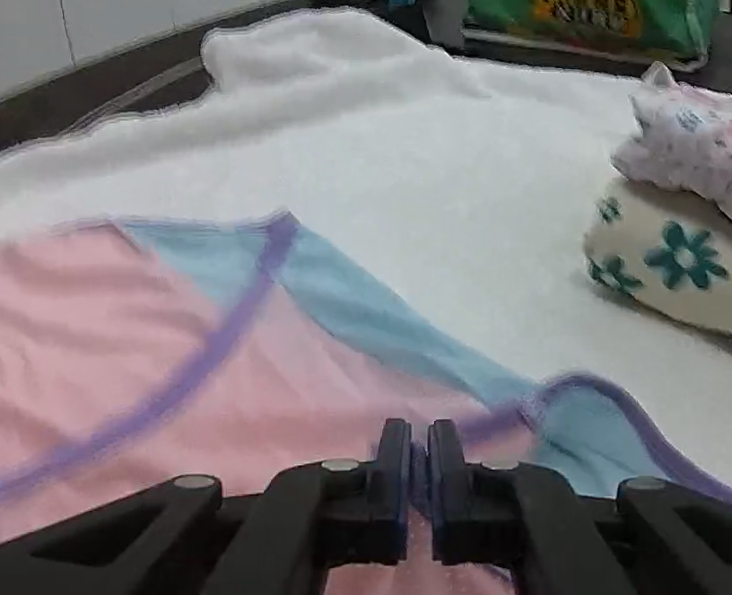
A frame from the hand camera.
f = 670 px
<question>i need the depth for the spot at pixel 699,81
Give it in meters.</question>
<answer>Depth: 0.556 m.</answer>
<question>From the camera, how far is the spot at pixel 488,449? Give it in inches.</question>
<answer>8.7 in from the camera.</answer>
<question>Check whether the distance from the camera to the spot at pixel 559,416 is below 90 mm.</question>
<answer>No.</answer>
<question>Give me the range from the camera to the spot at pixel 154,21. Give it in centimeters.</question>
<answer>208.0 cm, roughly.</answer>
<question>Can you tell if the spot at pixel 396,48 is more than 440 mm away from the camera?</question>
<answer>Yes.</answer>
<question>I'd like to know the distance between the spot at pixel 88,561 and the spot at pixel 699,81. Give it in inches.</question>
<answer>It comes to 25.2 in.</answer>
